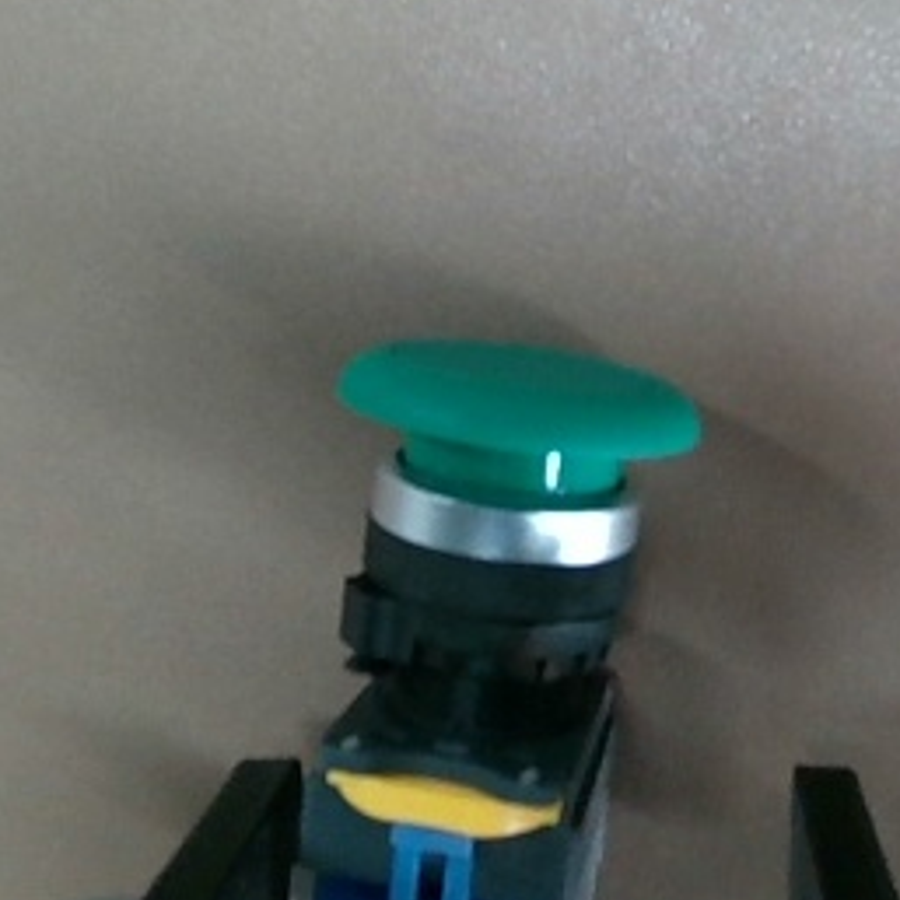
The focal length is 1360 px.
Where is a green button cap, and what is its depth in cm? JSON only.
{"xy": [509, 425], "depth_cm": 13.8}
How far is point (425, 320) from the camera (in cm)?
16.7
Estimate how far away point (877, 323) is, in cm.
16.3
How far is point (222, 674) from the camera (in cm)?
17.4
